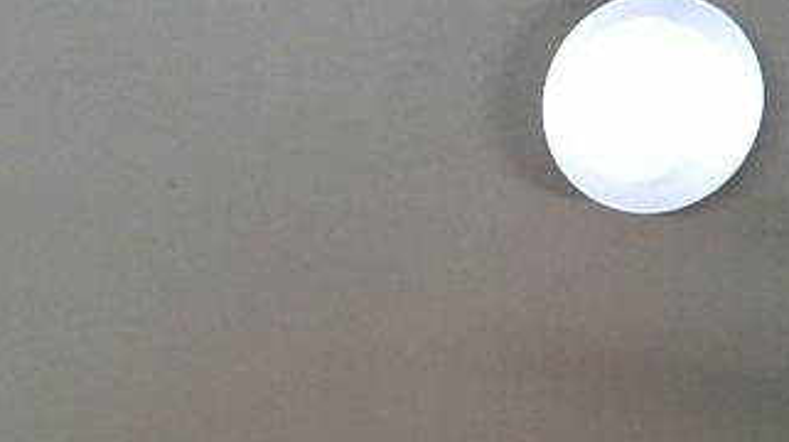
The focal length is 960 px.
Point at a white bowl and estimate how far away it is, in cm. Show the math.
Pixel: (655, 92)
Opposite edges: (544, 101), (763, 101)
Size in the image = 763 - 544 = 219 px
True size: about 12.2 cm
Depth = focal length * true size / size in the image = 960 * 12.2 / 219 = 53.5 cm
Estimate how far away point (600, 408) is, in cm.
62.9
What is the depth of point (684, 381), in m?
0.617
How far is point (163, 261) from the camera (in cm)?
62.9
